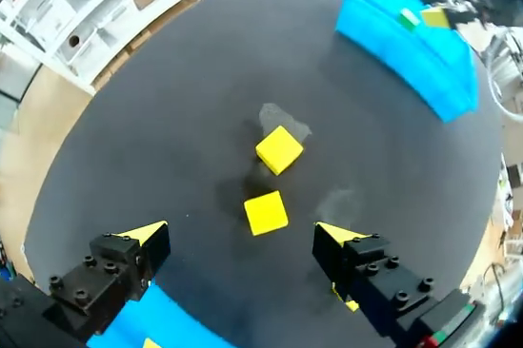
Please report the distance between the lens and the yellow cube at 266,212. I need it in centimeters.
approx. 16.0 centimeters
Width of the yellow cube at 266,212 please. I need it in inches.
approx. 1.2 inches
